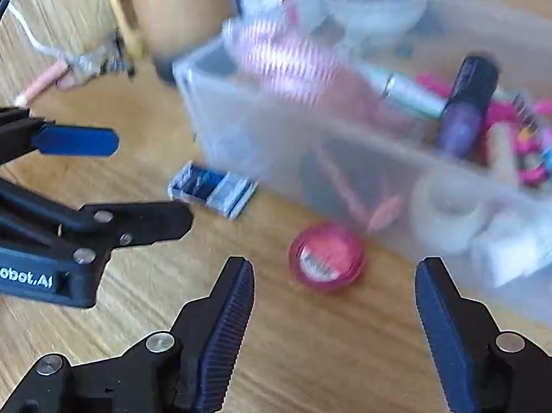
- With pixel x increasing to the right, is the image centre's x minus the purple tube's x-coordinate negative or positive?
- negative
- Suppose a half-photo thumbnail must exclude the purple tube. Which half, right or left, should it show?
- left
